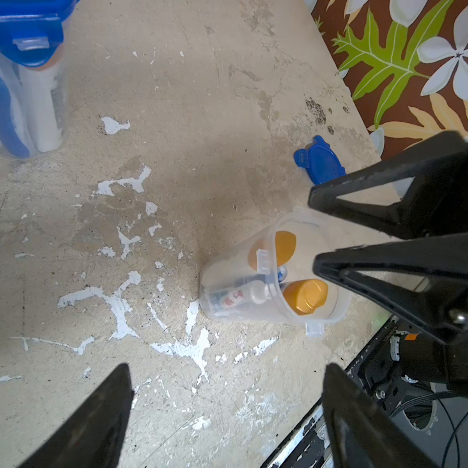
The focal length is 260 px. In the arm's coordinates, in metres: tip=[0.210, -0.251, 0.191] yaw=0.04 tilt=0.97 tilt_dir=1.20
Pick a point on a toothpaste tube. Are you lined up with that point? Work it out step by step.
Toothpaste tube: pixel (234, 298)
Spot straight below the gripper: (130, 360)
Offset right in the picture ≈ 0.064 m
Offset up in the picture ≈ 0.046 m
Picture right, in the arm's axes = (cos(yaw), sin(yaw)) = (cos(0.04), sin(0.04)) = (0.999, 0.040)
Picture up, in the arm's axes = (-sin(yaw), cos(yaw)) = (-0.040, 0.999)
Move = offset right × picture right + offset up × picture up = 0.064 × (0.999, 0.040) + 0.046 × (-0.040, 0.999) = (0.062, 0.049) m
Target = tip + move = (0.210, -0.251) + (0.062, 0.049) = (0.272, -0.202) m
Distance to move = √(0.062² + 0.049²) = 0.079 m
Lined up (within 0.02 m)? 0.079 ≥ 0.02, so no
